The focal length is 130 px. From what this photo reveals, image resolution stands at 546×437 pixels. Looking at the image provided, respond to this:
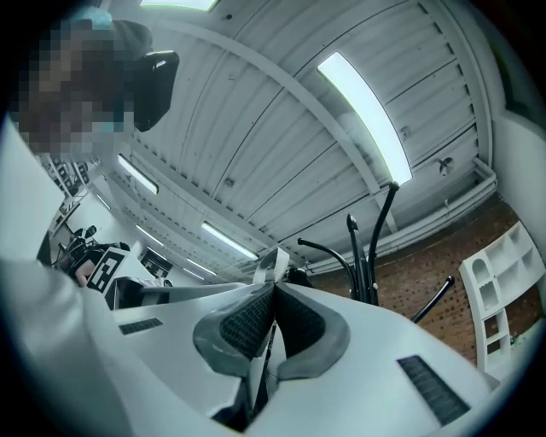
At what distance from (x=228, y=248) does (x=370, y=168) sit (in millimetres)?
3586

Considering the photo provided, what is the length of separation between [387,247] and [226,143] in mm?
2574

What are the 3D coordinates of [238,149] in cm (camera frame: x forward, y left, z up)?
(141.6, 44.0, 84.6)

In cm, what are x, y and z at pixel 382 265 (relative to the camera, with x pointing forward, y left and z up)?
(159.6, -168.2, -71.1)

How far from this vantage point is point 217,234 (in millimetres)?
2168

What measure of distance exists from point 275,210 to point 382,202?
4.840 feet

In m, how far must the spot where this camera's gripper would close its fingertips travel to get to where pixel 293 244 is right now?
2.544

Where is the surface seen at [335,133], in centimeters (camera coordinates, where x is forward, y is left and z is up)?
(92.2, -52.2, 73.7)

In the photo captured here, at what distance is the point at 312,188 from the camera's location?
1583 mm

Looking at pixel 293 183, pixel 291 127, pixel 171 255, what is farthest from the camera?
pixel 171 255

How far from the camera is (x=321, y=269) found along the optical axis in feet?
7.285

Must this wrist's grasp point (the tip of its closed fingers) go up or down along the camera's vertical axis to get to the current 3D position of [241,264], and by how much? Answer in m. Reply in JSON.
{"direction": "down", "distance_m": 1.308}

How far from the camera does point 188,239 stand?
3294 millimetres

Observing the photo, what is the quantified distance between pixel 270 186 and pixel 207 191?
44.31 inches

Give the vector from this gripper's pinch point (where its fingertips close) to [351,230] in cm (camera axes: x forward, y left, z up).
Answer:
(22.4, -22.5, 2.3)

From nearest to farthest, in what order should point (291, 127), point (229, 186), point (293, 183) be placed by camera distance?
point (291, 127) → point (293, 183) → point (229, 186)

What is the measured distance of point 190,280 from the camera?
4.976 metres

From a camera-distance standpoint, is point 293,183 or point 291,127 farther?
point 293,183

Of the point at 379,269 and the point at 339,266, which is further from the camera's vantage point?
the point at 339,266

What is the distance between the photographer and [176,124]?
4.054 feet

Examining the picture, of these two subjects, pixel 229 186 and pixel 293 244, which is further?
pixel 293 244

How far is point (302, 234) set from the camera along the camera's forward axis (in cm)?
228.4

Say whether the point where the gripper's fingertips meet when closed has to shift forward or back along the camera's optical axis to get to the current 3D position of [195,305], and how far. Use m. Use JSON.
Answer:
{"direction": "back", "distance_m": 0.031}

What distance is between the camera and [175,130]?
1.298 meters

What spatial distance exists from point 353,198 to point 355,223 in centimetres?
146.9

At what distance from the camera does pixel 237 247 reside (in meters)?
2.320

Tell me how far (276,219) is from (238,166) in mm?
1049
